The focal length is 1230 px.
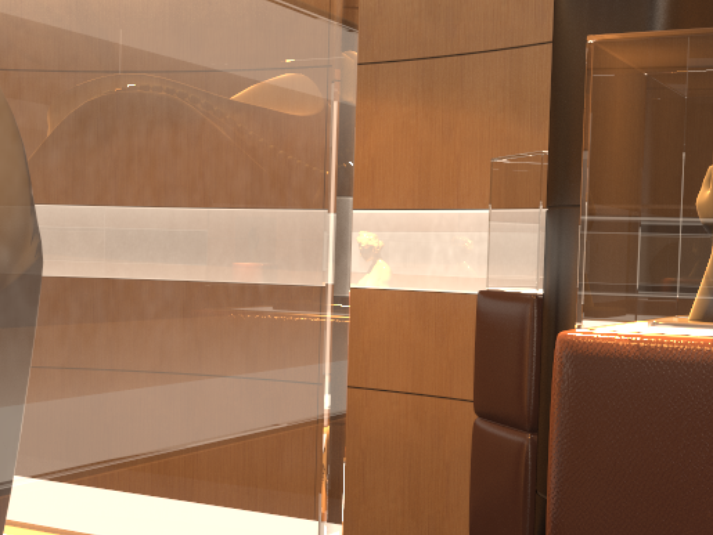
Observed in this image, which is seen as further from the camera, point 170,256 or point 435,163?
point 435,163

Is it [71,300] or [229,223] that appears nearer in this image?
[71,300]

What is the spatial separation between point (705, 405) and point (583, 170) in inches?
17.3

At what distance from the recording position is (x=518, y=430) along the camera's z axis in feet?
14.5

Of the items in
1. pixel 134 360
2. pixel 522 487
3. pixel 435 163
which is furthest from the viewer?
pixel 435 163

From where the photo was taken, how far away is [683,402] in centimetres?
201

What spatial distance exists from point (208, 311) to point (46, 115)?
87 mm

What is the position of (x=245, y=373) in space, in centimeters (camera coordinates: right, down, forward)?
(-3, 3, 37)

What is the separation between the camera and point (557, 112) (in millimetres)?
3582

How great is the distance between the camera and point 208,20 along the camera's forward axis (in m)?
0.35

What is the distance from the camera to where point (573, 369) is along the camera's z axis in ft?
6.86

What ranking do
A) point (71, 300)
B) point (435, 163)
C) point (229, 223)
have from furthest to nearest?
1. point (435, 163)
2. point (229, 223)
3. point (71, 300)

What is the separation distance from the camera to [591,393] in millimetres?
2072

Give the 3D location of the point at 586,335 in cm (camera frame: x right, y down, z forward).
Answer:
(38, 11, 209)

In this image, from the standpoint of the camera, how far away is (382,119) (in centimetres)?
627

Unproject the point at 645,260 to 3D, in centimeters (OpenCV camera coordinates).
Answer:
(48, -1, 208)

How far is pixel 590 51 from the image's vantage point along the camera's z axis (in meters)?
2.12

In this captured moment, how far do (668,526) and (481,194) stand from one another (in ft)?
13.0

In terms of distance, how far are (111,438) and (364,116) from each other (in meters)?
6.07

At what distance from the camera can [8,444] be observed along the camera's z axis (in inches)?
10.9

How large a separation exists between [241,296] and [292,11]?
3.7 inches

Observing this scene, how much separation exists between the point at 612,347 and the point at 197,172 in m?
1.79

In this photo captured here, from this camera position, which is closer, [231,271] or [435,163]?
[231,271]
